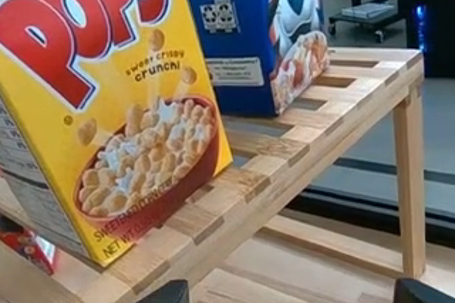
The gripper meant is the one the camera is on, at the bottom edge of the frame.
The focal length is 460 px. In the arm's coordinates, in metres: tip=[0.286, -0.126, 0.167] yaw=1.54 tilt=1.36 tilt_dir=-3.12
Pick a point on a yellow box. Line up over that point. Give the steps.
Yellow box: at (74, 90)
Spot straight below the gripper: below the image
Error right in the image ≈ -0.054 m
Error up in the image ≈ 0.055 m
Image right, in the arm's axes = (cos(yaw), sin(yaw)) = (cos(1.54), sin(1.54)) = (0.031, 1.000)
Image up, in the arm's axes = (-sin(yaw), cos(yaw)) = (-1.000, 0.031)
Move = error right × image right + error up × image up = -0.054 × (0.031, 1.000) + 0.055 × (-1.000, 0.031) = (-0.057, -0.052) m
Goal = tip + move = (0.286, -0.126) + (-0.057, -0.052) = (0.229, -0.178) m
Distance to move = √((-0.057)² + (-0.052)²) = 0.077 m
Lined up already (within 0.02 m)? 0.077 ≥ 0.02, so no
